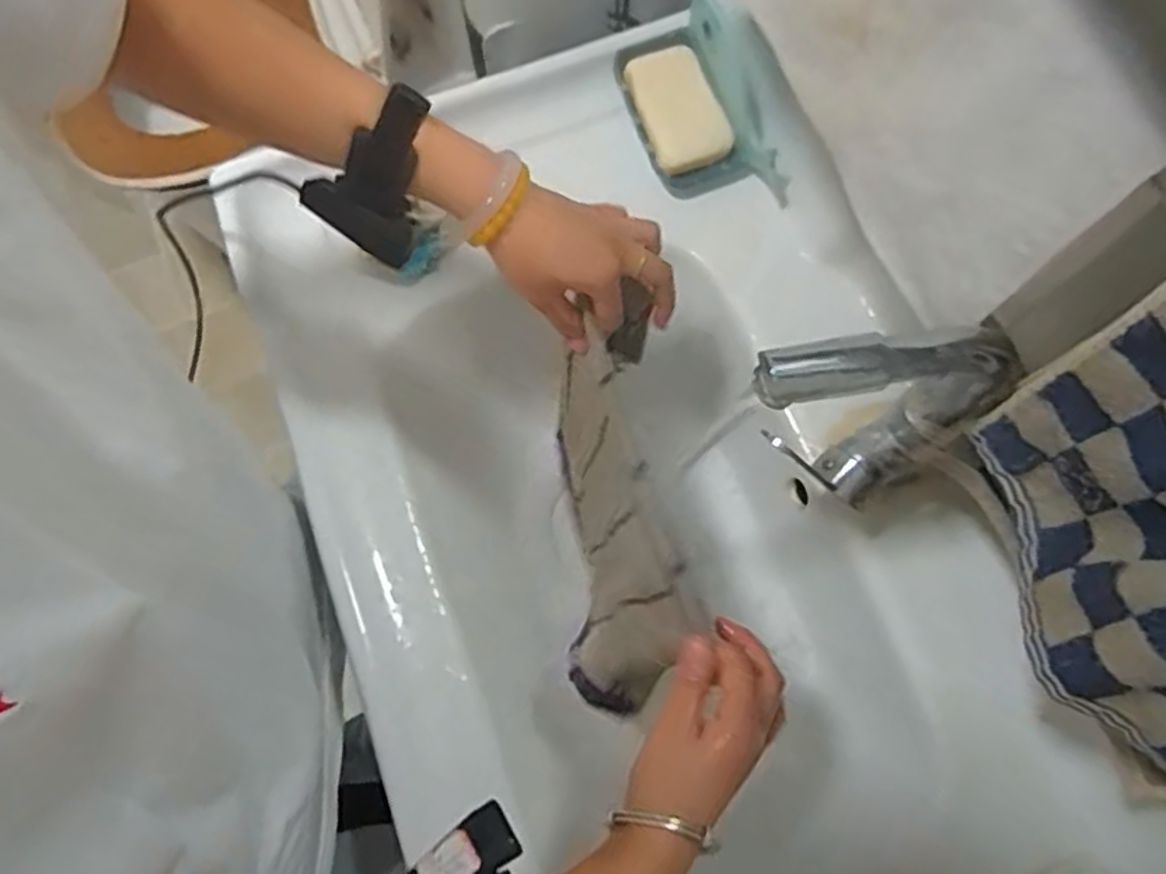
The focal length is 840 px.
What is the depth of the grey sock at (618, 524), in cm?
57.4
